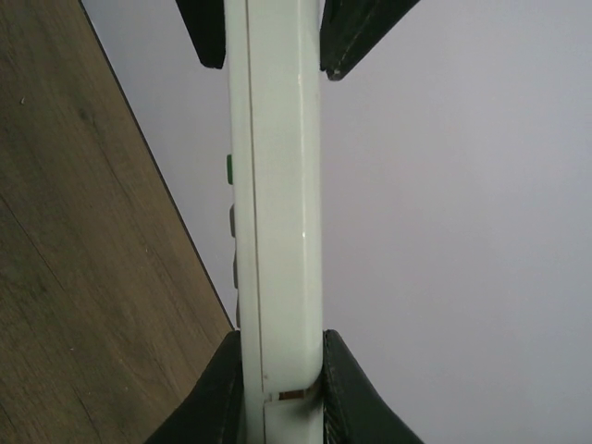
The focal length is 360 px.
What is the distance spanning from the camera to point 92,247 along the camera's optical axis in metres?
0.32

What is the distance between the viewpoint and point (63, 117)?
33.6 cm

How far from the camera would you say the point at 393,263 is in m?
0.53

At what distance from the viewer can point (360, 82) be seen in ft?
1.49

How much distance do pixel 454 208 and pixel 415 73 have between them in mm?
187

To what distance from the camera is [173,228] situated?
0.47 metres

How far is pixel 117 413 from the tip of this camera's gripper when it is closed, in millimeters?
271

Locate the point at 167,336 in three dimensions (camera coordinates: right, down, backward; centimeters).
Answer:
(-13.6, 12.3, -38.5)

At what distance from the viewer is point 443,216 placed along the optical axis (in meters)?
0.50

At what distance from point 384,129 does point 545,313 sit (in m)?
0.37

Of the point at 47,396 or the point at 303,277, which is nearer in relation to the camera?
the point at 303,277

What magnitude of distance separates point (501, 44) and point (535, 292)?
13.69 inches

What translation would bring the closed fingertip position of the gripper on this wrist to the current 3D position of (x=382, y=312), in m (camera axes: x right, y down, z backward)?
(0.134, 0.104, -0.458)

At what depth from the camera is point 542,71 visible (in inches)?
17.24

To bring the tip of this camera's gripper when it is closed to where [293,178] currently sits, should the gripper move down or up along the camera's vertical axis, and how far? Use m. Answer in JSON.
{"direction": "up", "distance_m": 0.041}

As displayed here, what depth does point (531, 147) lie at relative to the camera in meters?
0.47

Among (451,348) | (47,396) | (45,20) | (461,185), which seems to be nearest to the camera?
(47,396)

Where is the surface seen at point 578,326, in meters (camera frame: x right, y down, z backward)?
(0.427, 0.156, -0.536)

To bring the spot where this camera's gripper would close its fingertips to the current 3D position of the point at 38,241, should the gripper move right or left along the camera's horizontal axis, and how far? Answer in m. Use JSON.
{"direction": "left", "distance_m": 0.195}

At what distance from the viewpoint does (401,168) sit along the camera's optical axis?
0.48 meters

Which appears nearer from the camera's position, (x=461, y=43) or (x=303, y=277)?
(x=303, y=277)

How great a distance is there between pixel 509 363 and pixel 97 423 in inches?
22.62

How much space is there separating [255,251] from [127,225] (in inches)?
14.17

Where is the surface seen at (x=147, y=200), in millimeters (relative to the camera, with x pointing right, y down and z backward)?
(-176, -26, -431)

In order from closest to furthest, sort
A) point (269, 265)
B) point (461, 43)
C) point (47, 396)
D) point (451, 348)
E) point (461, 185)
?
point (269, 265)
point (47, 396)
point (461, 43)
point (461, 185)
point (451, 348)

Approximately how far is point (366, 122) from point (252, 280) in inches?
17.45

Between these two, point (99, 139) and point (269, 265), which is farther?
point (99, 139)
